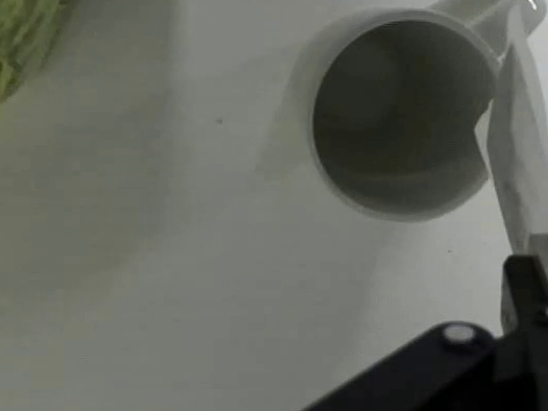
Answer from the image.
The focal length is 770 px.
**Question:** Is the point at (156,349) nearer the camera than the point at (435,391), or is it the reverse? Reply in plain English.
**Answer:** The point at (435,391) is the nearer one.

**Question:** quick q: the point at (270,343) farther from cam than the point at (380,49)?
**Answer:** yep

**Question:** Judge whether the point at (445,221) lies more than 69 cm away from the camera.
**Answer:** nope

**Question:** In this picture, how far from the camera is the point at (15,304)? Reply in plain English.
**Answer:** I'd say 36 cm.

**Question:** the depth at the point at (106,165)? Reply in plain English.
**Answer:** 34 cm.

